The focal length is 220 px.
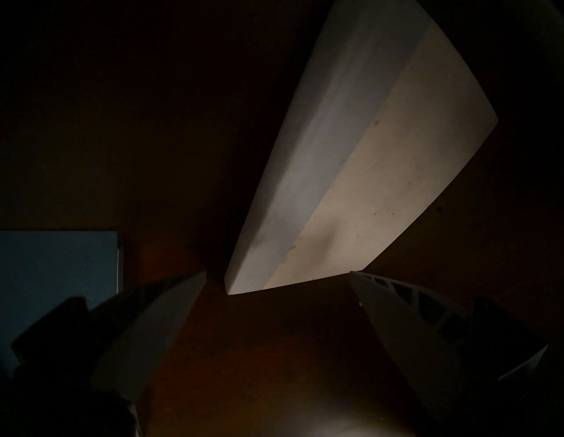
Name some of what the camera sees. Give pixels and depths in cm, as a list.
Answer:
- upright plain white book (350, 170): 12.9 cm

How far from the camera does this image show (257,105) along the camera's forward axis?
11.8cm

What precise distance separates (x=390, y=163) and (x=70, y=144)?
19.4 cm

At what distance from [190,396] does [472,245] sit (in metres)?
0.283

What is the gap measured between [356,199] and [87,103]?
17.1 centimetres

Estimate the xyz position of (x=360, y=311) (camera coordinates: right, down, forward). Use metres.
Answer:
(0.103, 0.117, 0.255)

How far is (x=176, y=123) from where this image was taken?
111 millimetres

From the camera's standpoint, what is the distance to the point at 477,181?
179mm

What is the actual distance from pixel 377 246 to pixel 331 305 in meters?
0.088

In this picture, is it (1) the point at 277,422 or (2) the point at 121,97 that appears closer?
(2) the point at 121,97

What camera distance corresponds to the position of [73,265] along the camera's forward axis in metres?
0.130

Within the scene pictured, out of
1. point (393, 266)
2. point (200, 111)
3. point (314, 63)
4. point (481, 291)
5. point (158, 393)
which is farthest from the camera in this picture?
point (393, 266)

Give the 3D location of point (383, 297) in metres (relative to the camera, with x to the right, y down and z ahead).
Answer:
(0.042, 0.032, 0.083)

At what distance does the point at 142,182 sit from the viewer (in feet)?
0.443

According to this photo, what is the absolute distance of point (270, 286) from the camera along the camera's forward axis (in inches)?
8.58

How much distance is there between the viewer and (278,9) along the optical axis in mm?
79

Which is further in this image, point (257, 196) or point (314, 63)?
point (257, 196)

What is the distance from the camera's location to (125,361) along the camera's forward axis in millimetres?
55
